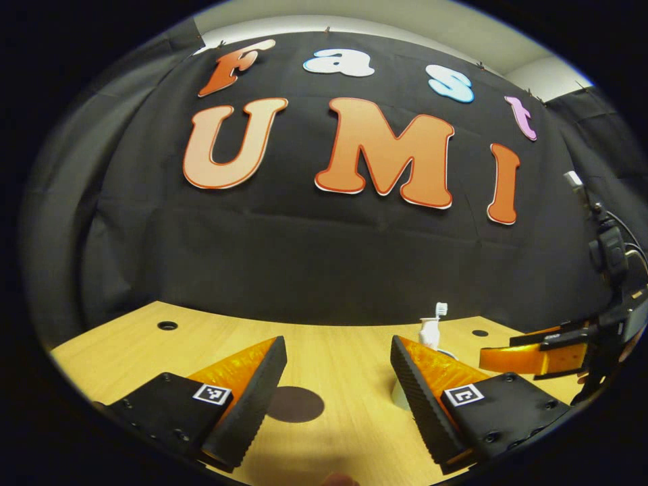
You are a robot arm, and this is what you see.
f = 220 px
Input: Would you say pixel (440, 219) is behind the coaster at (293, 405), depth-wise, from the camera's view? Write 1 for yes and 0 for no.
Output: 1
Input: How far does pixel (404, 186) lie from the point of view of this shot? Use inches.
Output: 21.2 inches
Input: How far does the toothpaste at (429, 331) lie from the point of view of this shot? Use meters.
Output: 0.287 meters
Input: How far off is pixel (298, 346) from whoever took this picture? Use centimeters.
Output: 46.0 centimeters
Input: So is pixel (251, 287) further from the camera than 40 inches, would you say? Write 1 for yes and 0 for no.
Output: 0
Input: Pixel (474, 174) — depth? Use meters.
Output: 0.541 meters
